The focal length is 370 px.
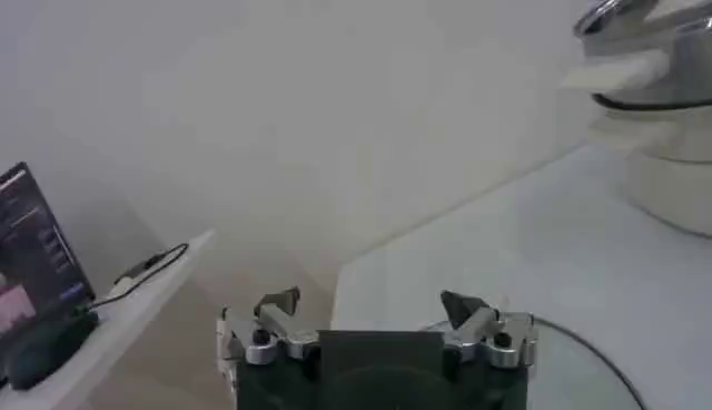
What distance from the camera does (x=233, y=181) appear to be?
2.289 ft

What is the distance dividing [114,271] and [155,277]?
360mm

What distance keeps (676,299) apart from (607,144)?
0.15 metres

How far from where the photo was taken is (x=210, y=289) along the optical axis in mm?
800

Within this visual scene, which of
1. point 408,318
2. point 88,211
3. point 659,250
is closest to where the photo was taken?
point 659,250

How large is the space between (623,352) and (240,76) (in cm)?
62.7

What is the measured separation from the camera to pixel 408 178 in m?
0.67

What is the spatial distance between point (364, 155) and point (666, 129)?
0.43 metres

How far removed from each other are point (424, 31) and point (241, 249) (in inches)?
20.82

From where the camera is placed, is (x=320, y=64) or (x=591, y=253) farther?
(x=320, y=64)

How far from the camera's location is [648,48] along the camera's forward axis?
0.947 feet

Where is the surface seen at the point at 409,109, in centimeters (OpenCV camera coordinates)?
(9.6, -16.3, 62.6)

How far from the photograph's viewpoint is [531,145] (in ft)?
2.08

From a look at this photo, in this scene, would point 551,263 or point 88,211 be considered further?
point 88,211

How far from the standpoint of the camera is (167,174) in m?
0.70

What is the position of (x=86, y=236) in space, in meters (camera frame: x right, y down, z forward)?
(-0.561, 0.066, 0.765)

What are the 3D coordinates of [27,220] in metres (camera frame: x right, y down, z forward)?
(-0.537, 0.024, 0.600)

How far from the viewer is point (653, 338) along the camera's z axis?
11.95 inches

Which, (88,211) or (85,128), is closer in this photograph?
(85,128)

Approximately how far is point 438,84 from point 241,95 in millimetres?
336

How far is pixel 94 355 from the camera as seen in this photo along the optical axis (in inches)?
14.51

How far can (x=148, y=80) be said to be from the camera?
0.64 m

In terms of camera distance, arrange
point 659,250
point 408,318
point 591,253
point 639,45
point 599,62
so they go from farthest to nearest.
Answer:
point 408,318, point 591,253, point 659,250, point 599,62, point 639,45
